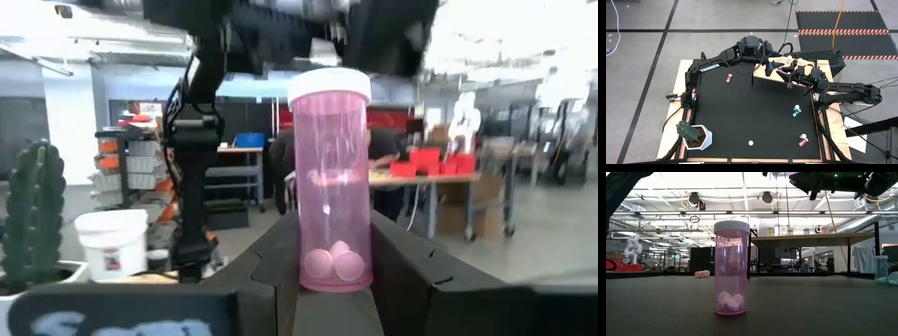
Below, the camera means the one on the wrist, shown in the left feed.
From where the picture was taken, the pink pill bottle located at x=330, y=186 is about 9.1 cm away.
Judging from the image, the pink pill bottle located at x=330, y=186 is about 6.6 cm long.
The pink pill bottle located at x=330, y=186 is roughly 2.2 cm across.
